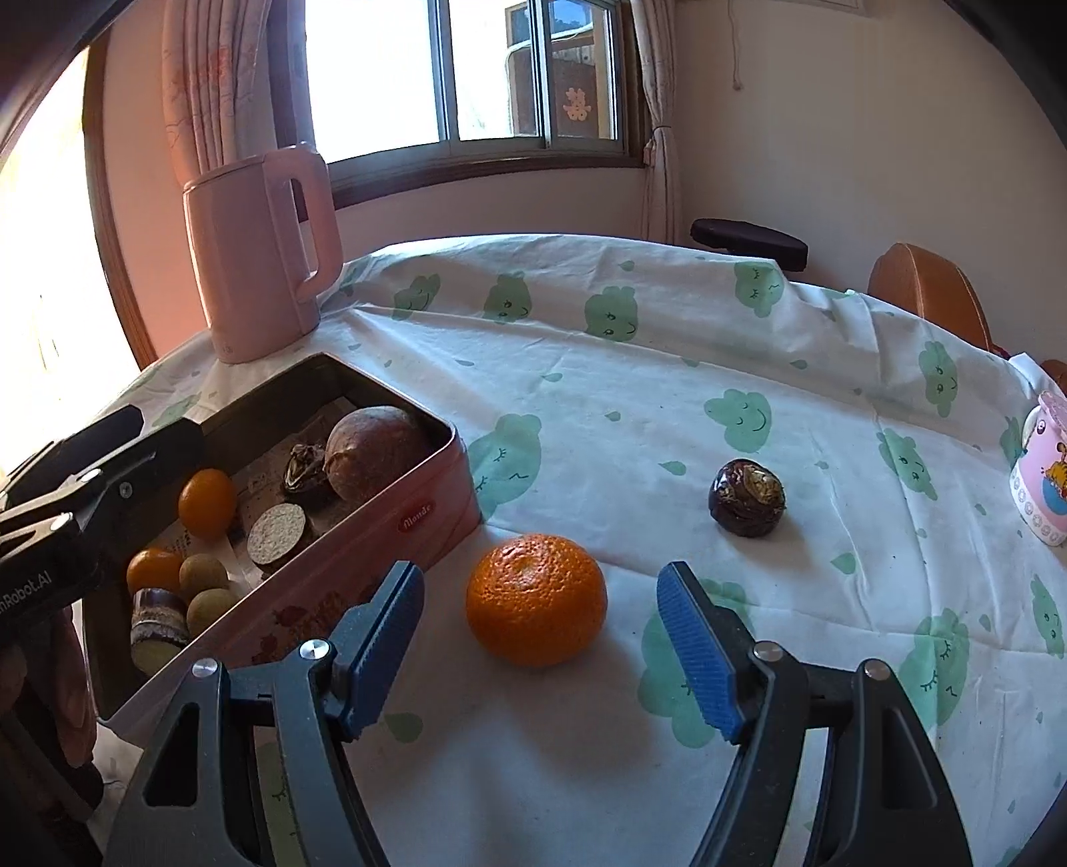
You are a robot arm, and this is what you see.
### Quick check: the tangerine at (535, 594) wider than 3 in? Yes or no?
No.

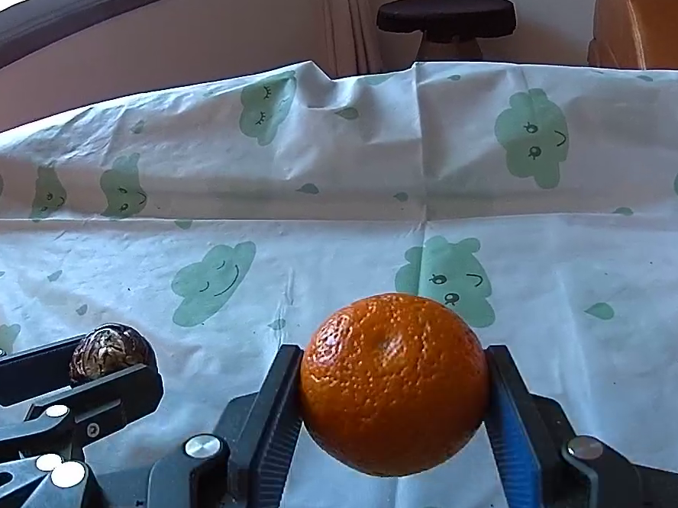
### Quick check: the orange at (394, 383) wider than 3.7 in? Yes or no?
No.

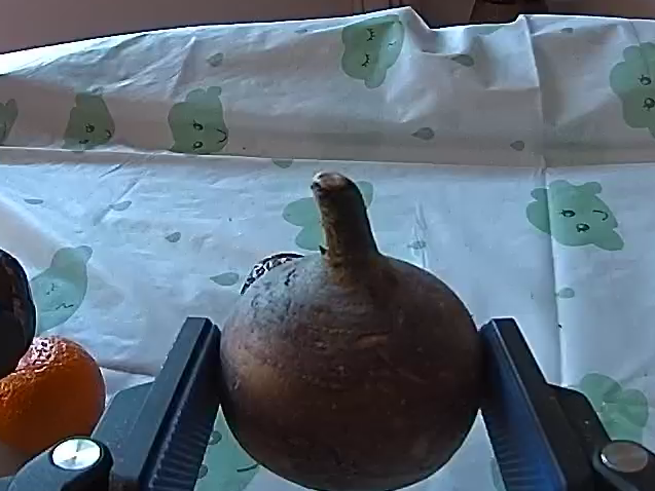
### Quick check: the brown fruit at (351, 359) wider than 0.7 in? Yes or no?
Yes.

